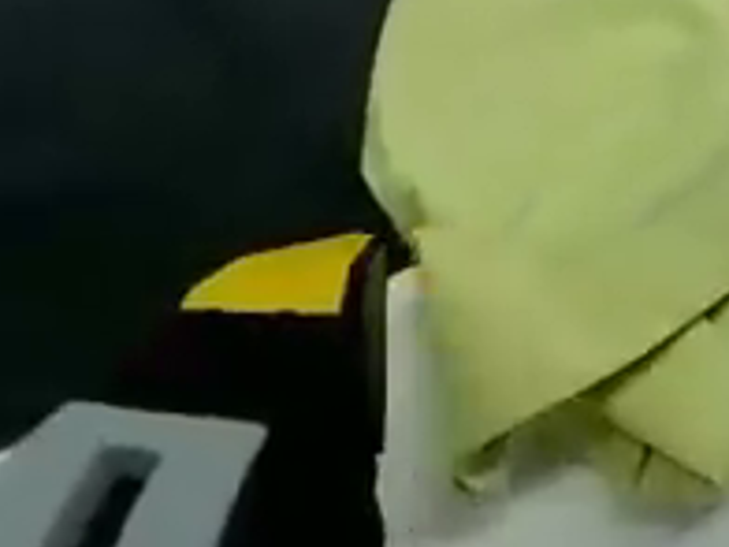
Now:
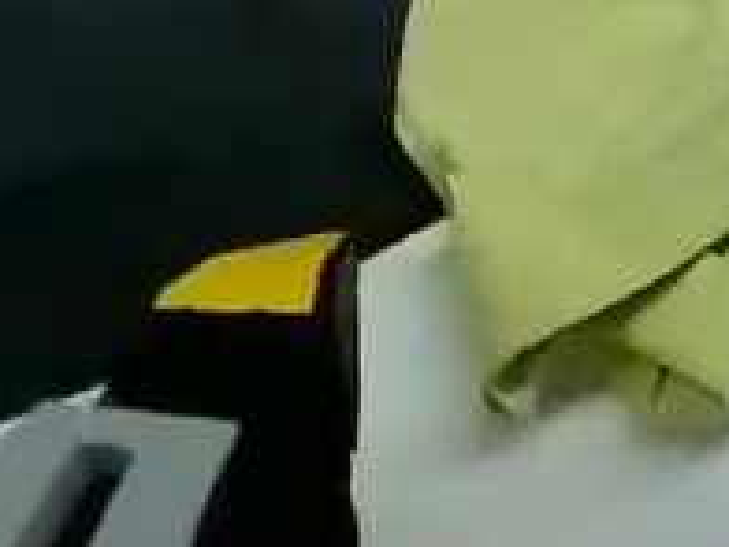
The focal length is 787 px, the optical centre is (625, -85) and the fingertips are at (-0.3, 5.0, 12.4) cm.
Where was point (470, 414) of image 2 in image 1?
[438, 492]
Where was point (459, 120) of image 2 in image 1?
[432, 161]
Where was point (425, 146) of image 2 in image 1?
[394, 190]
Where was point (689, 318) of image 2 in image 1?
[677, 394]
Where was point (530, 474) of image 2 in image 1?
out of view
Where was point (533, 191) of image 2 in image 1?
[512, 245]
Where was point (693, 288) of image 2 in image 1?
[682, 360]
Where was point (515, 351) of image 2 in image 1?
[490, 434]
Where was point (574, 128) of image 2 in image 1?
[559, 172]
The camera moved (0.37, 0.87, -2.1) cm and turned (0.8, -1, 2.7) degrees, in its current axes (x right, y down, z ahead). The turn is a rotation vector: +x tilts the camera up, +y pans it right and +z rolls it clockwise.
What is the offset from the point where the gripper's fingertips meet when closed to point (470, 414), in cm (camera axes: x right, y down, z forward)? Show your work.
Same point in image 1: (438, 492)
Lens distortion: too large to triangulate
Depth by eye ~ 14.4 cm
Right of the camera ~ -3.4 cm
Down from the camera ~ 10.9 cm
Offset = (right, down, depth) - fingertips = (-3.4, 10.9, 14.4) - (-0.3, 5.0, 12.4) = (-3.1, 5.9, 2.0) cm
Between the fingers? no
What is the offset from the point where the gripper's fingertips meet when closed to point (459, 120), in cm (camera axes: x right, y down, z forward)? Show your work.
Same point in image 1: (432, 161)
Lens distortion: significant, but it mostly cancels in the depth
Without the rotation = (432, 161) rotated by (-0.8, 1, -2.7) degrees = (458, 181)
Shift in y = 181 - 120 = 61 px
Pixels from centre = 181 - (-85) = 266 px
Depth = (focal length * move down - pixels from centre * move ahead) / shift = (787 * 0.87 - 266 * (-2.1)) / 61 = (684.69 - (-558.6)) / 61 = 1243.29 / 61 = 20.4 cm
Right of the camera ~ -4.5 cm
Down from the camera ~ 5.5 cm
Offset = (right, down, depth) - fingertips = (-4.5, 5.5, 20.4) - (-0.3, 5.0, 12.4) = (-4.2, 0.5, 8.0) cm
Between the fingers? no
